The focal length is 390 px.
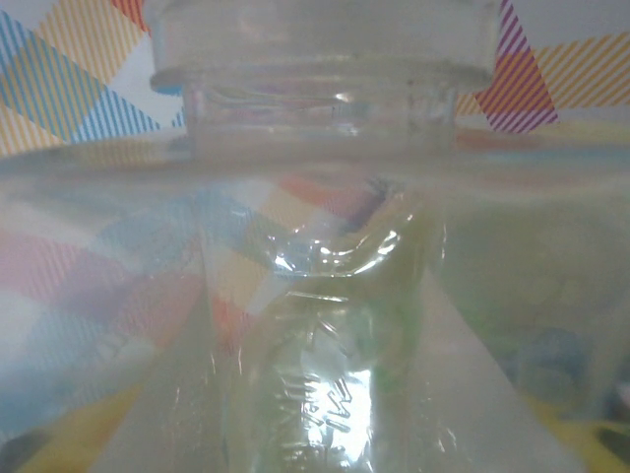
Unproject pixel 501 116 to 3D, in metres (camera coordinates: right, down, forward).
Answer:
(0.246, -0.156, 0.495)

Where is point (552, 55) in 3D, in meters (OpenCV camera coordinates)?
(0.240, -0.180, 0.379)

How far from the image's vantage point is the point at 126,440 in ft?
0.203

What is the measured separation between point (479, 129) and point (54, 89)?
0.544 metres

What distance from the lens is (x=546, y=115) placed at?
45.2 cm

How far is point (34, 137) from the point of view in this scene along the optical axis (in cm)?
44.9

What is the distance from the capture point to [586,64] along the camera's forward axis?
1.213 ft

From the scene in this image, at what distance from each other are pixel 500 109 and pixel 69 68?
529mm

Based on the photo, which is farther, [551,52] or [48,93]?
[48,93]

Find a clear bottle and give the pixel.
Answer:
(315,296)

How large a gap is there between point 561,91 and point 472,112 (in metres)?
0.119

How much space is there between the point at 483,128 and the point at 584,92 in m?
0.143

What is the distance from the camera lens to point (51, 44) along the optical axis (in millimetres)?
441

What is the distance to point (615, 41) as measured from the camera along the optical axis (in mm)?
338

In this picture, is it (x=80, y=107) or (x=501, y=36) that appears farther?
(x=80, y=107)

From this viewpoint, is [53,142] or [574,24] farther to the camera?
[53,142]

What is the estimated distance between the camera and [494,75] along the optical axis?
440 mm

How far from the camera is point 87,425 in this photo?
63 mm
